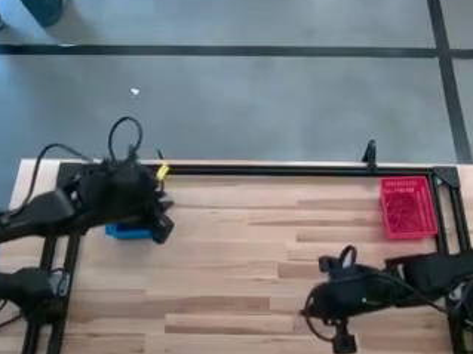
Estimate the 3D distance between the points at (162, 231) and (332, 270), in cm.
32.6
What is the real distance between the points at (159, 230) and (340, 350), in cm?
39.7
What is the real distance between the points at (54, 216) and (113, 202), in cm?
10.0
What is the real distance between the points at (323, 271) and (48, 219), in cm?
48.0
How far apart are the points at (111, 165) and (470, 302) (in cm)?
71.6
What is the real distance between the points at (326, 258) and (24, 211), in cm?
52.3
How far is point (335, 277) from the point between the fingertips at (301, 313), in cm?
10.5
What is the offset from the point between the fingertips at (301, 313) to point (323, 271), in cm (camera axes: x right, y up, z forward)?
3.4, 8.5, -6.0
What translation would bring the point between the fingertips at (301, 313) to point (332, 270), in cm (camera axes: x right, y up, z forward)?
5.0, 8.7, -5.9
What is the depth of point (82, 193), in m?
0.80
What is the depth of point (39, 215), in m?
0.76
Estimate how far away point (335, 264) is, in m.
0.88
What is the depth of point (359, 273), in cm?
73.7
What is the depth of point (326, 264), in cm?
86.7
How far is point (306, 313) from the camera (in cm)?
90.6
